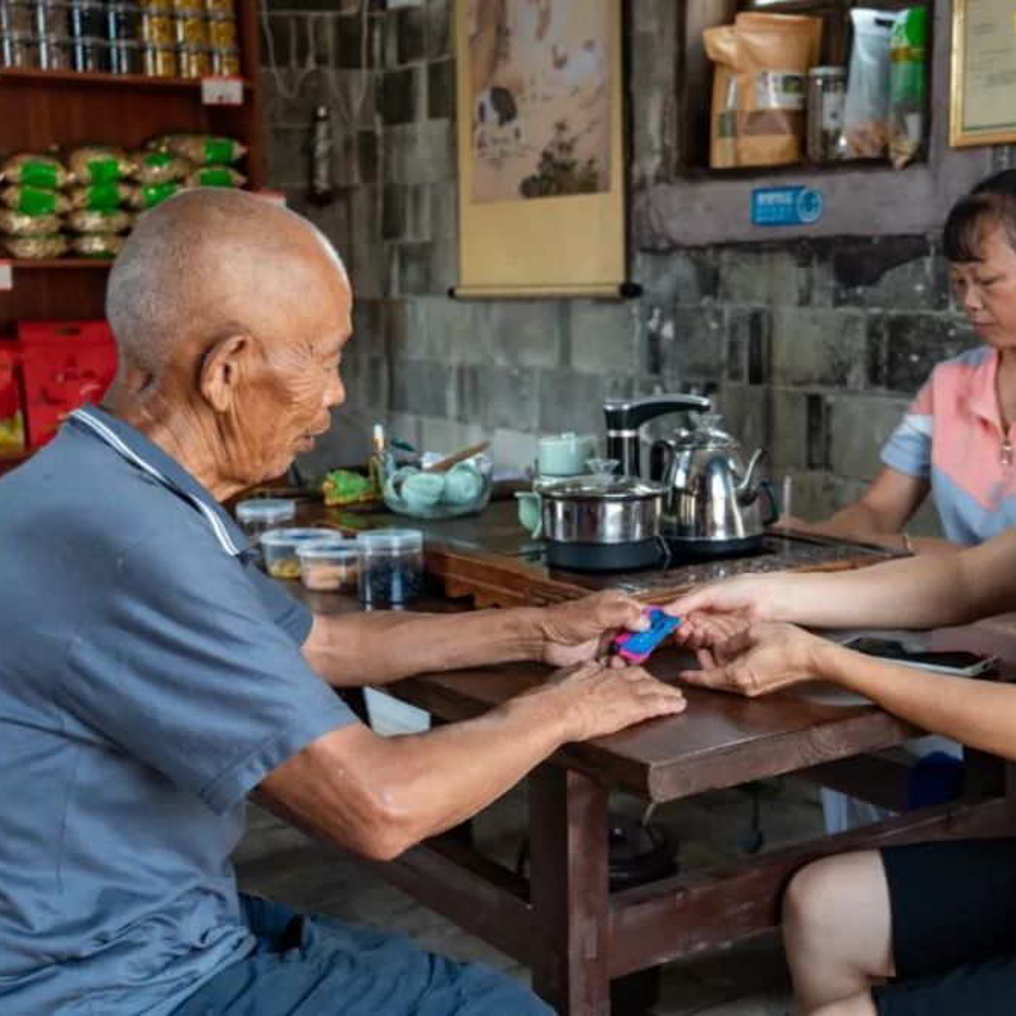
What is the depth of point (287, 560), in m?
2.703
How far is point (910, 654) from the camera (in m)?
2.023
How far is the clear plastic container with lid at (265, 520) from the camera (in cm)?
292.0
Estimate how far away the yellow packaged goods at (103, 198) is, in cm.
480.9
